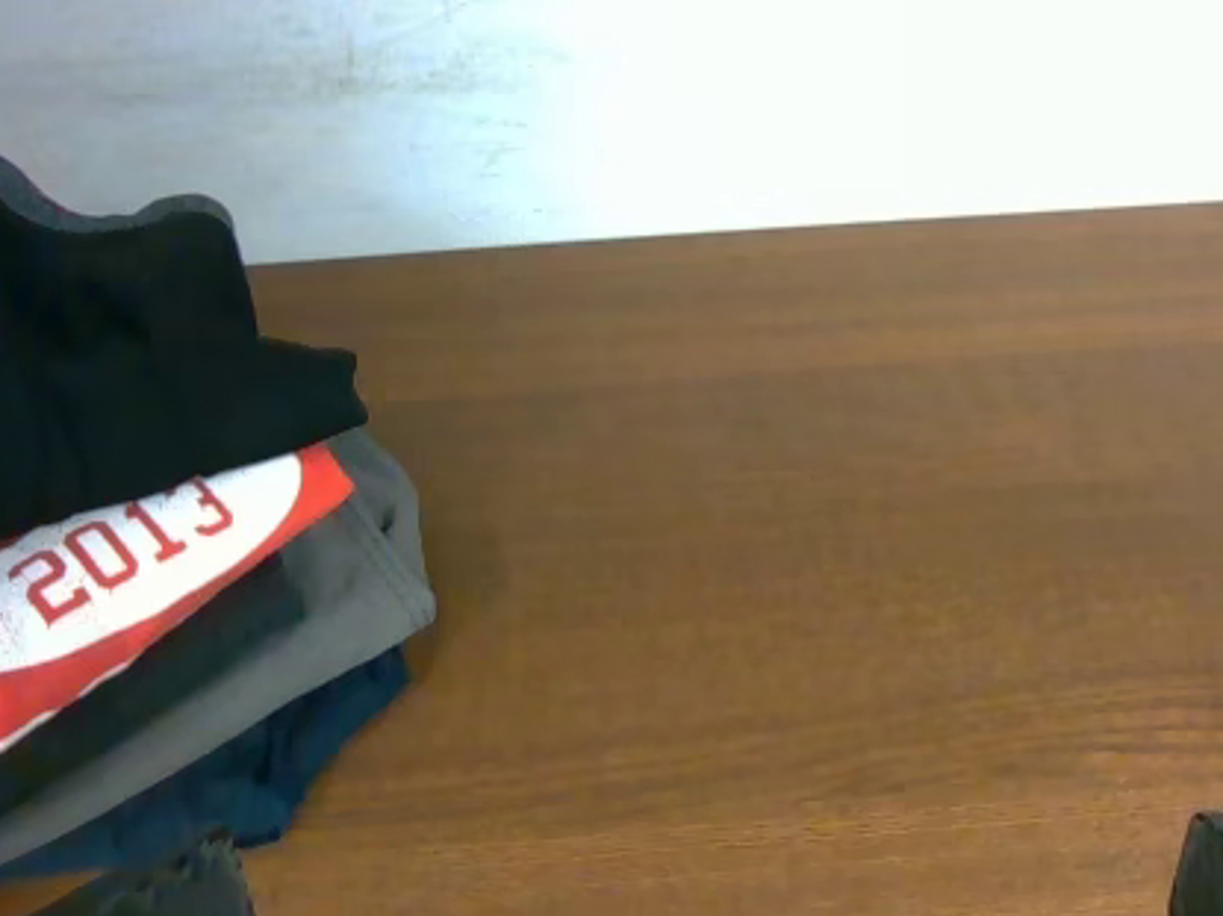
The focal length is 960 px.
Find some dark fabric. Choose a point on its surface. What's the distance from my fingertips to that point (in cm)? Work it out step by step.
Where the fingertips would meet: at (711, 870), depth ≈ 9.5 cm
Dark fabric: at (234, 793), depth ≈ 39.5 cm
Ahead = object depth - fingertip depth = 39.5 - 9.5 = 30.0 cm
Right of the fingertips ≈ -20.1 cm
Down from the fingertips ≈ 7.5 cm
Distance = sqrt(ahead^2 + right^2 + down^2) = sqrt(30.0^2 + (-20.1)^2 + 7.5^2) = 36.9 cm
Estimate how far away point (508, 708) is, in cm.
44.9
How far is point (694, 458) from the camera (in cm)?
54.5
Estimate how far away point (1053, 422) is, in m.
0.560
